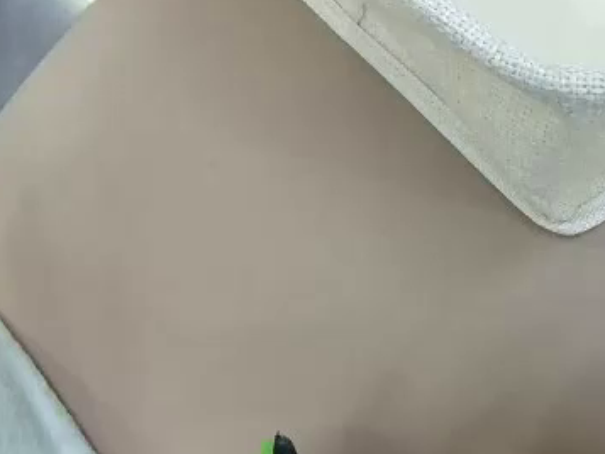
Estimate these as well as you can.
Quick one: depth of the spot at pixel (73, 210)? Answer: 32.3 cm
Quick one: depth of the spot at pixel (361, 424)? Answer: 24.9 cm
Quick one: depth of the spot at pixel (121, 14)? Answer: 33.1 cm
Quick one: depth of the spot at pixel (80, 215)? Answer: 32.1 cm
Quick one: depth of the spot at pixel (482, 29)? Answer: 11.1 cm
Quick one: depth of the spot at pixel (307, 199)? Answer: 27.2 cm
